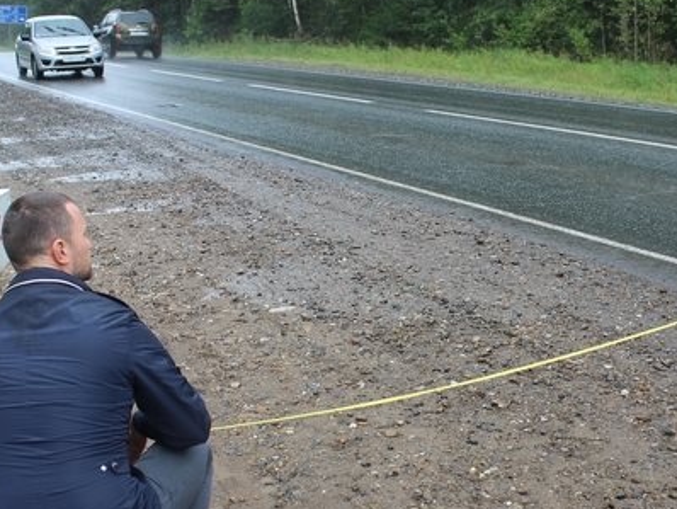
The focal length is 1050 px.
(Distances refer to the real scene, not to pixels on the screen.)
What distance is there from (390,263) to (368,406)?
268 cm

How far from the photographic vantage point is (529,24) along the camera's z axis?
3483cm

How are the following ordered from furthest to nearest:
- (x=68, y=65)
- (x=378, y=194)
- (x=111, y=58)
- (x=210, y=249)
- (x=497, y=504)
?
(x=111, y=58)
(x=68, y=65)
(x=378, y=194)
(x=210, y=249)
(x=497, y=504)

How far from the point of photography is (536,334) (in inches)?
237

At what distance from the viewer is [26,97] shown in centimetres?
2301

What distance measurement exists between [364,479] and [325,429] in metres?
0.58

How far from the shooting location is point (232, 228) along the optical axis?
928 centimetres

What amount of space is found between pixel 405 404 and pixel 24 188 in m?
7.48

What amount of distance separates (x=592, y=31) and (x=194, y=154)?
2262 cm

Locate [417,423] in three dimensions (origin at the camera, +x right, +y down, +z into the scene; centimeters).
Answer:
(38, 80, 496)

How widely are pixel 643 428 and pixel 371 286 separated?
9.24 ft

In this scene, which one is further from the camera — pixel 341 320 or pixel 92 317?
pixel 341 320

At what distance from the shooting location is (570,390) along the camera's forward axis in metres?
5.20

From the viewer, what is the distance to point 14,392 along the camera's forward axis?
302 cm

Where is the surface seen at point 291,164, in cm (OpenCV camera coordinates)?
(-54, -105, 1248)

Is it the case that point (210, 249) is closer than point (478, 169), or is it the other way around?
point (210, 249)

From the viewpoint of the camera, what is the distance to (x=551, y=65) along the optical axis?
2750cm

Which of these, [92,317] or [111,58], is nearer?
[92,317]

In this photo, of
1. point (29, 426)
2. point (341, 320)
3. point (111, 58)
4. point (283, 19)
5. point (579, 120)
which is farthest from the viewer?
point (283, 19)

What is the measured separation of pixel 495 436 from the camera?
15.6 ft

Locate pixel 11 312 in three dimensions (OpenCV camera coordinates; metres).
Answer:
(-0.94, 0.17, 3.11)

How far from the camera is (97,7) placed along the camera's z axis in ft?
262

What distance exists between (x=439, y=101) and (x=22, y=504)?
17.2 metres
